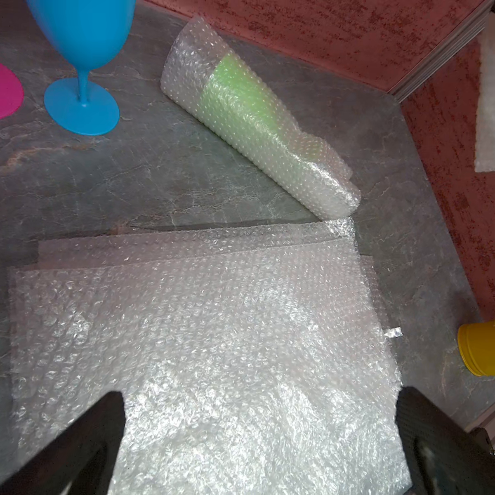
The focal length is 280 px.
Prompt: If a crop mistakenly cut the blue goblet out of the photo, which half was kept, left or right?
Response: right

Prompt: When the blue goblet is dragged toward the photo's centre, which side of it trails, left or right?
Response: left

